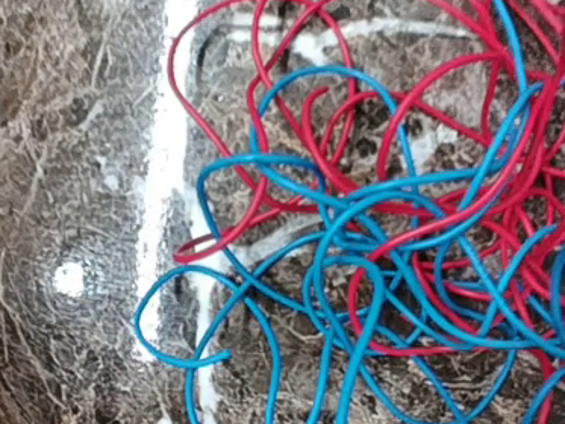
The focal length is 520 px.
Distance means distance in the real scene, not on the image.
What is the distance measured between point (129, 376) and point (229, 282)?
0.047m

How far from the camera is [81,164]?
154mm

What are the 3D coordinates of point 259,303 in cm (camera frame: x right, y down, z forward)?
(-0.7, 2.6, 14.9)

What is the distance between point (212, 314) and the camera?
150 mm

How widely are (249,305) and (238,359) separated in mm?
18

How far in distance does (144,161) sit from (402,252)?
7.9cm

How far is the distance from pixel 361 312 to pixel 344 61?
71 millimetres

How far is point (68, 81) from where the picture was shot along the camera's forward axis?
0.504 feet

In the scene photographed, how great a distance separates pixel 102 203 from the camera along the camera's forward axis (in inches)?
6.03

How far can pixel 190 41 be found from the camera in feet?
0.487

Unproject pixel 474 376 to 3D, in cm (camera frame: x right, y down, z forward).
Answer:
(5.6, 4.9, 14.1)

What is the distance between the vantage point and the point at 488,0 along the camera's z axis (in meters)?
0.136

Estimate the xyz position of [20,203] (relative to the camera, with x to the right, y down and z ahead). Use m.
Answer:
(-0.087, -0.002, 0.157)

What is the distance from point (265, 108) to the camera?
14.5 cm

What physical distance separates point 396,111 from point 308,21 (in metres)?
0.039

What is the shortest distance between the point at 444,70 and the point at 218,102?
65 millimetres

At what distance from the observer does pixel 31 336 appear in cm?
15.8

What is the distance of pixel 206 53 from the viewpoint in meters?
0.148
